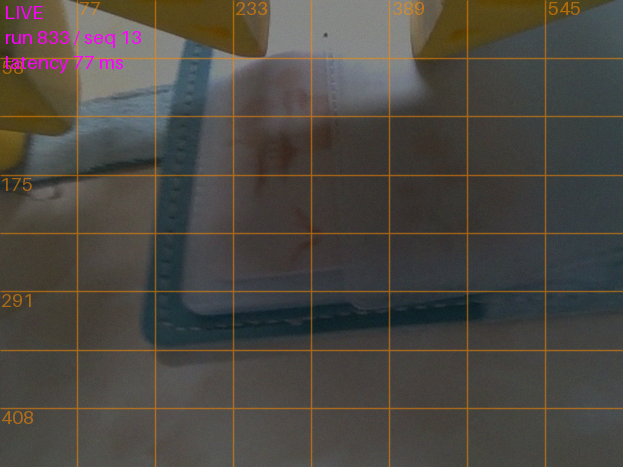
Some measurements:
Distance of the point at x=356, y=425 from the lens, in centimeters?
I'd say 7.4 centimetres.

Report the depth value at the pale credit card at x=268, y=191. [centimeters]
Its depth is about 9.3 centimetres.

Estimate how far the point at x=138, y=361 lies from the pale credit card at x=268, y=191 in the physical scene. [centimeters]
I get 3.8 centimetres.

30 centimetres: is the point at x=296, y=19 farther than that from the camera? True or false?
false

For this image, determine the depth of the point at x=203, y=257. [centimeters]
9.2 centimetres or so.

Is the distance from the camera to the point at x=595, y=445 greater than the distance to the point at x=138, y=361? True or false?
false

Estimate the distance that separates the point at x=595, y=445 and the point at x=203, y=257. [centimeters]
Estimated: 7.0 centimetres.

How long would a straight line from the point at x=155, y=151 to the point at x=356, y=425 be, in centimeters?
Roughly 7.2 centimetres in a straight line.

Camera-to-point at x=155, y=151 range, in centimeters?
It's about 10.8 centimetres away.

